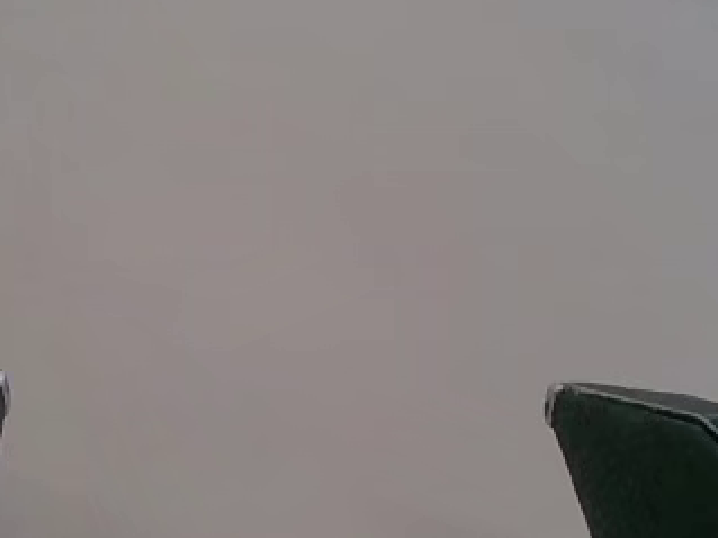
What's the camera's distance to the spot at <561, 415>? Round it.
About 10 cm.
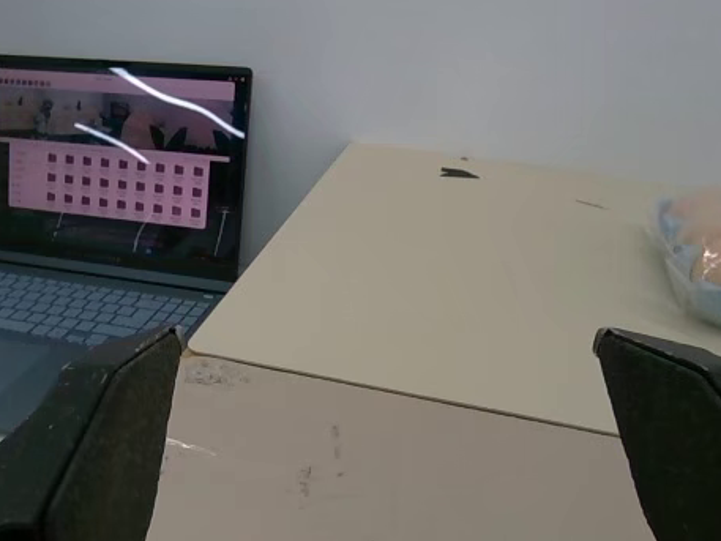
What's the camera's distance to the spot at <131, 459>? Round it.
About 8 cm.
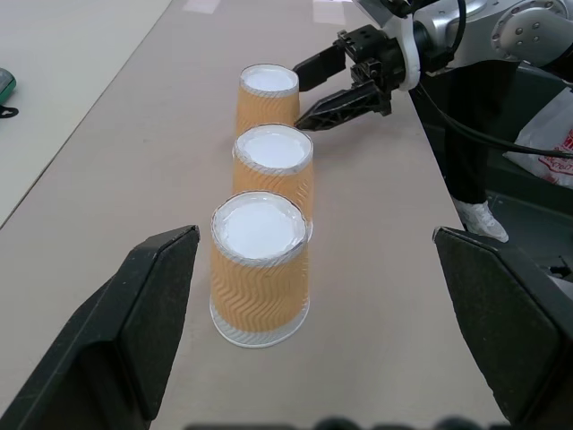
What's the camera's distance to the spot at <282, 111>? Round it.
About 30 cm.
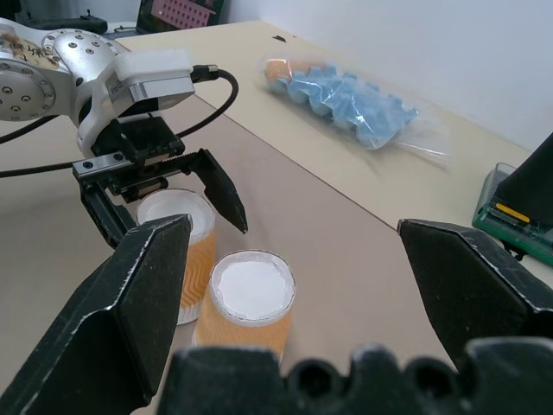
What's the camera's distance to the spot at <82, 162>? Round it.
About 22 cm.
